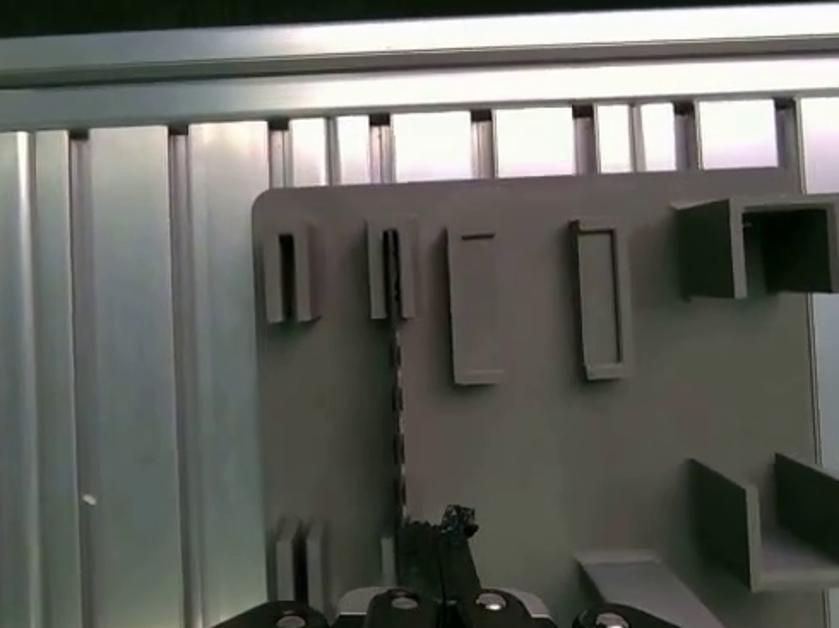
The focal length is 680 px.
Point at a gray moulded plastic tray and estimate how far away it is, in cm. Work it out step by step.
Location: (606, 329)
Edges: (262, 433), (814, 410)
Span in pixels = √((814 − 262)² + (433 − 410)²) = 552 px
Actual span ≈ 20.8 cm
Distance from the camera = focal length × actual span / span in pixels = 680 × 20.8 / 552 = 25.6 cm
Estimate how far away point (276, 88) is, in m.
0.264
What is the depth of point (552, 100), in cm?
26.4
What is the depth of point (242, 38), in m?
0.262
